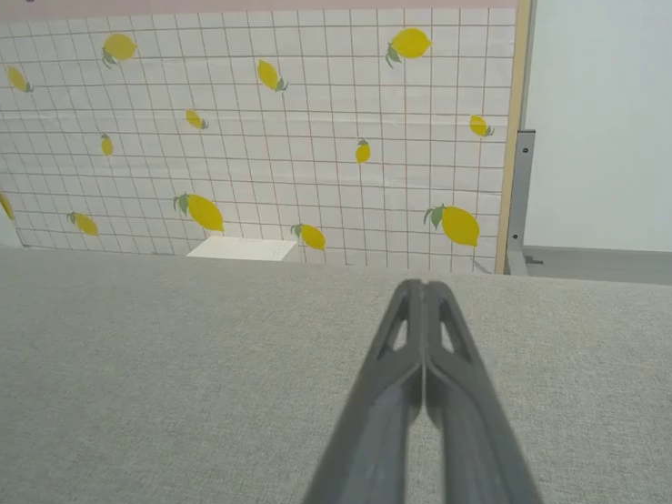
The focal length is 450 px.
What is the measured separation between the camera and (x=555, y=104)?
0.893 meters

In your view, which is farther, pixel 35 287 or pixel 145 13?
pixel 145 13

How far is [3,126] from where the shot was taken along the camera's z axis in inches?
45.64

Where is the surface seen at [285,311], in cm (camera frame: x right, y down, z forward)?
(-4.3, 5.2, 40.4)

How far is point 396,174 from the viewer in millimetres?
917

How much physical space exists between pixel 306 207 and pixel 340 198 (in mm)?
84

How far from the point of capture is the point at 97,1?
3.094ft

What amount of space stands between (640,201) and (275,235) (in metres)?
0.840

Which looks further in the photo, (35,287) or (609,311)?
(35,287)

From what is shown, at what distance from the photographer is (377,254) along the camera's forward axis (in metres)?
1.012

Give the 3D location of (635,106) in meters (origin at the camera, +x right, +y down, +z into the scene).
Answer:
(0.619, -0.303, 0.845)

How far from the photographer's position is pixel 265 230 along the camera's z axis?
1.078m

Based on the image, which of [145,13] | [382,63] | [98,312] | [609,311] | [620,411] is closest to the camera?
[620,411]

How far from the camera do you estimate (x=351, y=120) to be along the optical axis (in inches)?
35.36

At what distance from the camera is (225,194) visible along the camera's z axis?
106.5 cm

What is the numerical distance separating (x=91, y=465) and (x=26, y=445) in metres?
0.052

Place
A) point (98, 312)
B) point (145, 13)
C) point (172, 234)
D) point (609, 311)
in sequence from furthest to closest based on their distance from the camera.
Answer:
point (172, 234), point (145, 13), point (98, 312), point (609, 311)

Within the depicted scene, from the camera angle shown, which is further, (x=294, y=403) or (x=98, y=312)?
(x=98, y=312)

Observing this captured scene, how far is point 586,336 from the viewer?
327mm

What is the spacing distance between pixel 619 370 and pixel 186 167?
3.191 feet

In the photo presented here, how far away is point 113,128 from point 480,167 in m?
0.807

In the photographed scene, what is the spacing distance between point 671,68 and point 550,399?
0.873m

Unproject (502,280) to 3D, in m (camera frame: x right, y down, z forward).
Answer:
(0.164, 0.029, 0.426)
